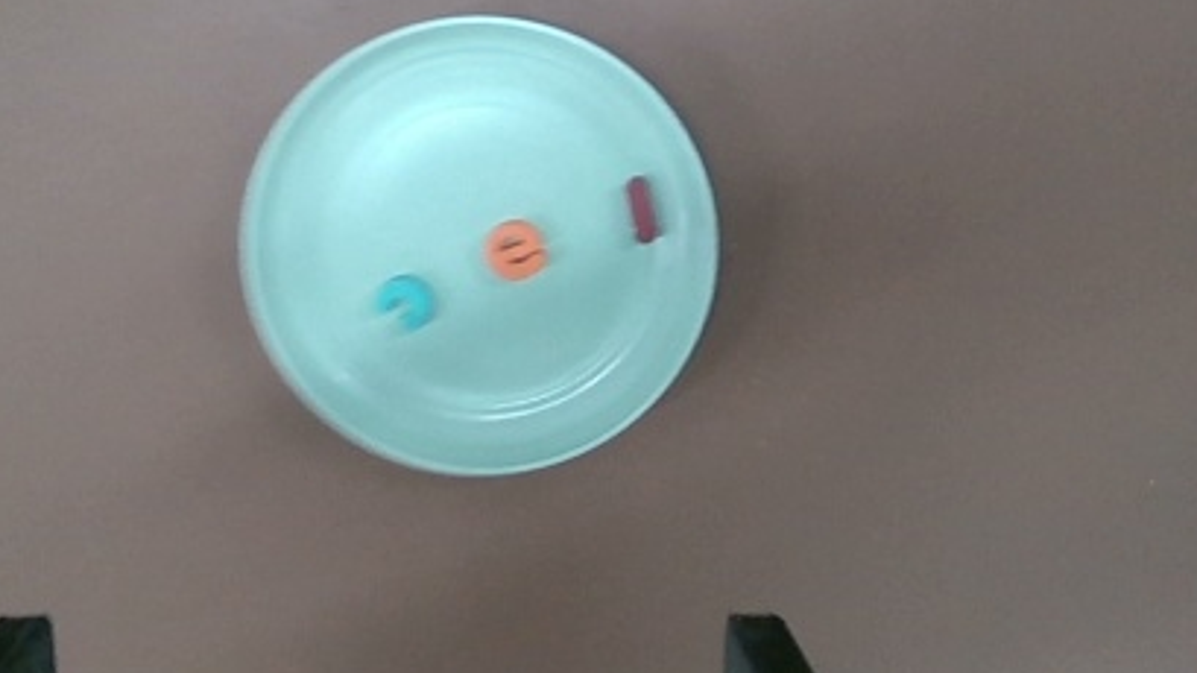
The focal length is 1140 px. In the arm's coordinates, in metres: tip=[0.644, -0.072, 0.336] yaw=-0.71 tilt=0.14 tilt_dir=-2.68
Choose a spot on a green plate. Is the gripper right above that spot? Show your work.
Green plate: at (472, 346)
Going straight down, the gripper lands at: (482, 192)
Error right in the image ≈ -0.004 m
Error up in the image ≈ -0.068 m
Image right, in the arm's axes = (cos(yaw), sin(yaw)) = (cos(-0.71), sin(-0.71)) = (0.758, -0.652)
Image up, in the arm's axes = (-sin(yaw), cos(yaw)) = (0.652, 0.758)
Move = error right × image right + error up × image up = -0.004 × (0.758, -0.652) + (-0.068) × (0.652, 0.758) = (-0.047, -0.049) m
New position = tip + move = (0.644, -0.072) + (-0.047, -0.049) = (0.597, -0.121) m
Length of the move = √((-0.047)² + (-0.049)²) = 0.068 m
Lined up (within 0.02 m)? 0.068 ≥ 0.02, so no
